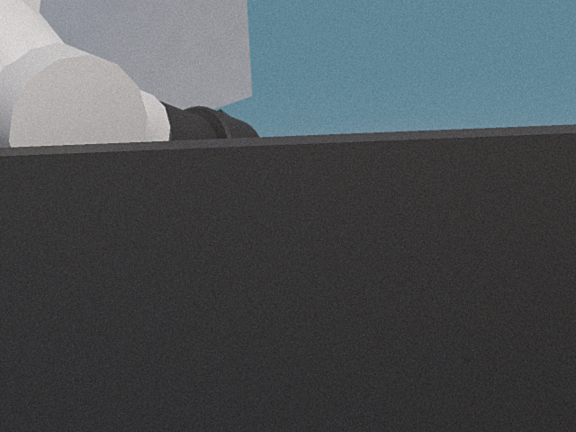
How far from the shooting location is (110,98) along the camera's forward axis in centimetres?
117.2

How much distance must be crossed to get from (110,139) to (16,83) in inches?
2.55

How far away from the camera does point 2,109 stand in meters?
1.159

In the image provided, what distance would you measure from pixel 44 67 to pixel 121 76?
1.90 inches

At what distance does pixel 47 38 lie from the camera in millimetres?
1199

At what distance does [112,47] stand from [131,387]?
5527 mm

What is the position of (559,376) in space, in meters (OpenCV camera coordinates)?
(0.154, 0.091, 1.133)

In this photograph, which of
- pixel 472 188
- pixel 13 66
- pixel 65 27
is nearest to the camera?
pixel 472 188

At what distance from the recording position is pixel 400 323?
3.698 feet

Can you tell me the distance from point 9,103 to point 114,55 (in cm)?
550.6

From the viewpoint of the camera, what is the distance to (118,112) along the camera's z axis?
1176mm

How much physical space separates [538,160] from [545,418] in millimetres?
152

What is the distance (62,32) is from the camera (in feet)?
20.998

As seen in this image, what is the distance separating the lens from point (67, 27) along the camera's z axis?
6414 mm

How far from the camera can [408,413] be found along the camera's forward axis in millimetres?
1142

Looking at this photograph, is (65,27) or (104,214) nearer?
(104,214)

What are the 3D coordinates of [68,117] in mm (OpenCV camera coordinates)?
(-128, -58, 1162)

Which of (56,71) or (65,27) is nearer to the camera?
(56,71)

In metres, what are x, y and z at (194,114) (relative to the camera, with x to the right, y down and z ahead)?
(-0.060, -0.065, 1.282)

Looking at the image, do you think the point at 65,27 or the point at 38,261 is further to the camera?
the point at 65,27

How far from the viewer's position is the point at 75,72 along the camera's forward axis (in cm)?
115.8

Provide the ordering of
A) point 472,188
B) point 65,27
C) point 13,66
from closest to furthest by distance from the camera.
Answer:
1. point 472,188
2. point 13,66
3. point 65,27

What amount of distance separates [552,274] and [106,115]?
0.277 metres
